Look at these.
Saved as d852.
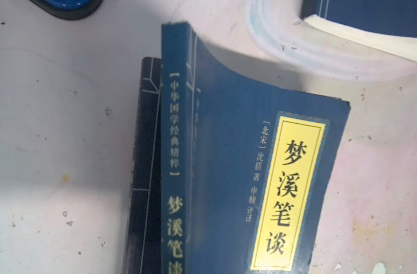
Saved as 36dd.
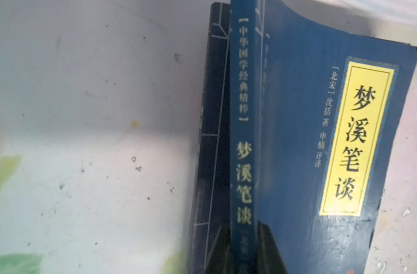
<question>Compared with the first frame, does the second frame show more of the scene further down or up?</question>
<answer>down</answer>
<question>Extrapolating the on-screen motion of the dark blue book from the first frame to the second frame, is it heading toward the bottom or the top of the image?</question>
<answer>the top</answer>
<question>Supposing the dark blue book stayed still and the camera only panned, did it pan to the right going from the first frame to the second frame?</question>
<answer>no</answer>
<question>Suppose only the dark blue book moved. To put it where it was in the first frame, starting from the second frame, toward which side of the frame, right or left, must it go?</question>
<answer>left</answer>
